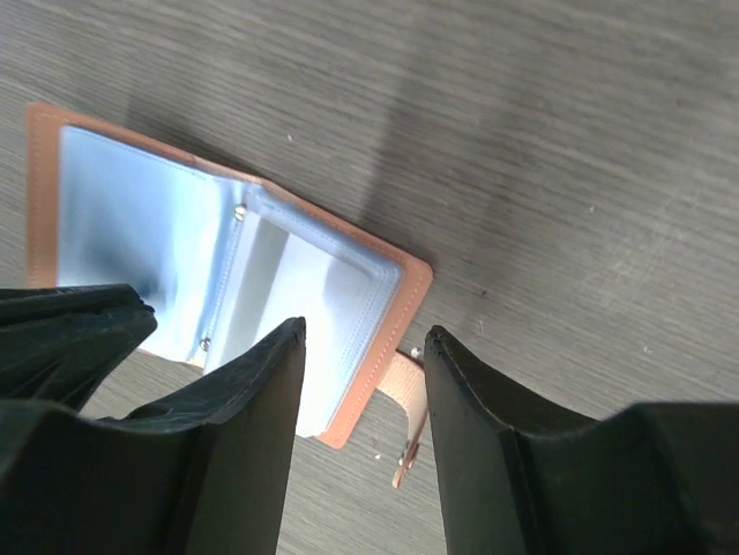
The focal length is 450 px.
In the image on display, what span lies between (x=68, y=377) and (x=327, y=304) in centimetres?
9.9

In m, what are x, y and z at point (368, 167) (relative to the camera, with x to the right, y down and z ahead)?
(-0.001, -0.039, 0.161)

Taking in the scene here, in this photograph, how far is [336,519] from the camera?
0.239m

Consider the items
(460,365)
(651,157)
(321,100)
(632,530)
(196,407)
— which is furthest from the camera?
(321,100)

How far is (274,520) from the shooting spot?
4.14 inches

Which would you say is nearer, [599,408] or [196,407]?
[196,407]

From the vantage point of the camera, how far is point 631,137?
13.2 cm

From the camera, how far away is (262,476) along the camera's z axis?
0.307ft

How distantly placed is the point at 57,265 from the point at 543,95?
0.200m

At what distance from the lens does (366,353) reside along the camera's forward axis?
7.32 inches

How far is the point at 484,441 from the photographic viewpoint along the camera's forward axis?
72 mm

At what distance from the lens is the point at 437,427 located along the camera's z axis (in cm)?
12.0

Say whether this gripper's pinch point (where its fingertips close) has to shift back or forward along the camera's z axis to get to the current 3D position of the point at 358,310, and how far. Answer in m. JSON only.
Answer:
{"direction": "forward", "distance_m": 0.027}

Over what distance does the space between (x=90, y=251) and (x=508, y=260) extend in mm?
167

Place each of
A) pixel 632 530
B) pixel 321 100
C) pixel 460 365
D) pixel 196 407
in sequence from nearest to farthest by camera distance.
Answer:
pixel 632 530, pixel 196 407, pixel 460 365, pixel 321 100

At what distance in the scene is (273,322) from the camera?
0.193m

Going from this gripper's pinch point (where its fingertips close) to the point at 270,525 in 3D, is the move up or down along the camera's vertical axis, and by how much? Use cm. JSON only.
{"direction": "down", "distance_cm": 3.9}

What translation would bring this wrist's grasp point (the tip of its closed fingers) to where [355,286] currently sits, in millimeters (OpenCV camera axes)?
(-3, -15, 21)

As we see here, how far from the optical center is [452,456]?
99mm

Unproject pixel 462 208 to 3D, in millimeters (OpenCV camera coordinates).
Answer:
(31, -23, 156)

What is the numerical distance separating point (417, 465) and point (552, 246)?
0.388ft

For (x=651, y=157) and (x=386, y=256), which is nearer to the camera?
(x=651, y=157)

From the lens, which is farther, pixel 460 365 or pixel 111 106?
pixel 111 106

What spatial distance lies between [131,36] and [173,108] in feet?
0.097

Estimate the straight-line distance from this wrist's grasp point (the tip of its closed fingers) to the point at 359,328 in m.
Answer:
0.032

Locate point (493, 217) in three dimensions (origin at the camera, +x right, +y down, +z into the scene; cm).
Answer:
(4.1, -2.0, 15.3)

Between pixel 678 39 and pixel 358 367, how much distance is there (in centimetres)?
15.1
